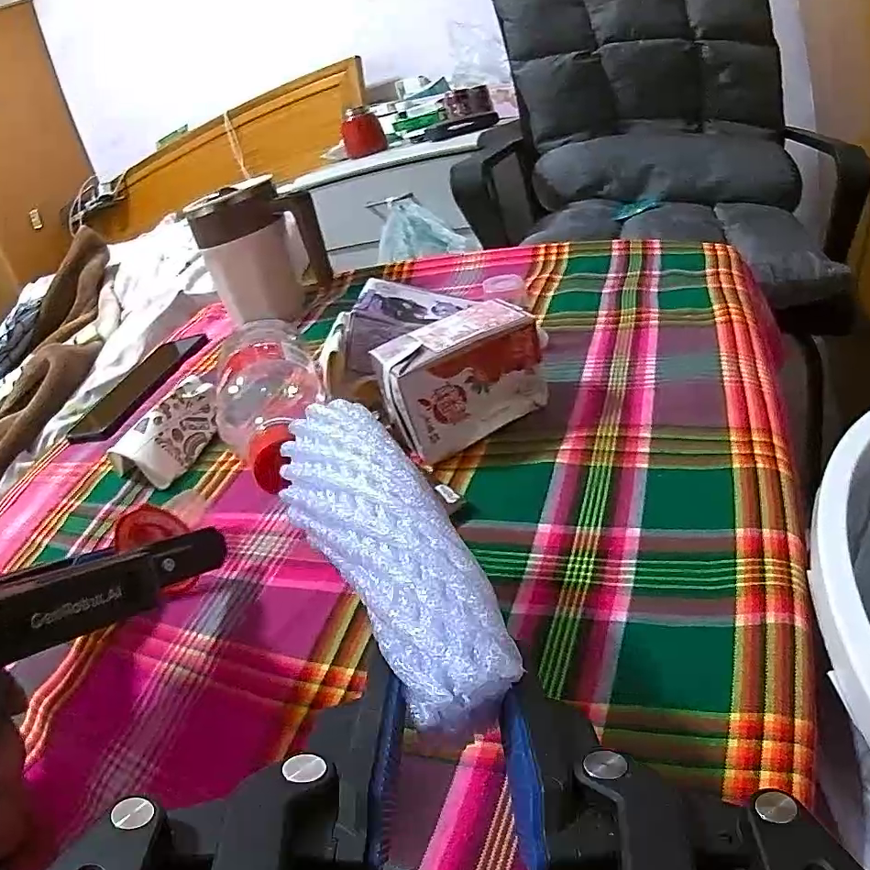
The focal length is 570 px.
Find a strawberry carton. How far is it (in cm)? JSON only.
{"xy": [458, 377], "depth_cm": 24.0}
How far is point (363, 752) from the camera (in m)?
0.083
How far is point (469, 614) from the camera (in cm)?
10.5
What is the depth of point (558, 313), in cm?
34.8
